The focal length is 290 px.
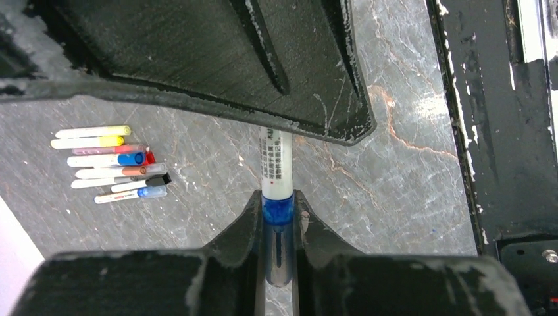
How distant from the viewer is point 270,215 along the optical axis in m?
0.106

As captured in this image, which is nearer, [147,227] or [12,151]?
[147,227]

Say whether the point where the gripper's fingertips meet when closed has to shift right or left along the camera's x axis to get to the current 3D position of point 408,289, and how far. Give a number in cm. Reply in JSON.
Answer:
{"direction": "right", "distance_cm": 1.6}

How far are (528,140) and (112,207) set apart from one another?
500 mm

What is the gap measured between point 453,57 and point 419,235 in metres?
0.172

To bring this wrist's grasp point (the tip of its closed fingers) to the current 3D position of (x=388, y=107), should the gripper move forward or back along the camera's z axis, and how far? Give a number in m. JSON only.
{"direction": "forward", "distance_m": 0.105}

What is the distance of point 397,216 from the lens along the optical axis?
0.290 m

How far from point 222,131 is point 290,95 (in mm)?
250

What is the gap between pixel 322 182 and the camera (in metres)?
0.301

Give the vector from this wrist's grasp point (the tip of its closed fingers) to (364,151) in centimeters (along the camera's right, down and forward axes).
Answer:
(8.1, -2.6, 12.6)

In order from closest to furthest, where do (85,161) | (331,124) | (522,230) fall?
(331,124) < (522,230) < (85,161)

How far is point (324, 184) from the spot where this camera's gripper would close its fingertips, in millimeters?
159

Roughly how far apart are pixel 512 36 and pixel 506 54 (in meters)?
0.013

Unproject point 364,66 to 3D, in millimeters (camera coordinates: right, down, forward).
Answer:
(71, -80, 248)

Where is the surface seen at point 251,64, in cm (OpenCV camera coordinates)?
(-0.8, -2.3, 6.8)

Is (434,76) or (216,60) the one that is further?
(434,76)

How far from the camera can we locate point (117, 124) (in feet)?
1.169

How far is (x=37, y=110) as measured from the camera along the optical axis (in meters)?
0.391

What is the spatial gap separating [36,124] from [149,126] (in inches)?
7.84

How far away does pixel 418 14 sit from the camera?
22.2 centimetres

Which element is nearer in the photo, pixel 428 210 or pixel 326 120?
pixel 326 120

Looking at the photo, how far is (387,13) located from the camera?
0.227 metres

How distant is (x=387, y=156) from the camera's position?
10.65 inches

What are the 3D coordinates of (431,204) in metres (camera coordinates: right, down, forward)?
(0.144, 0.044, 0.275)

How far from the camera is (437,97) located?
9.42 inches

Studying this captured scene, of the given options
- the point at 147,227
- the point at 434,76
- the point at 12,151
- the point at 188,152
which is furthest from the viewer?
the point at 12,151

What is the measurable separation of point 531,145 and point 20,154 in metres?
0.645
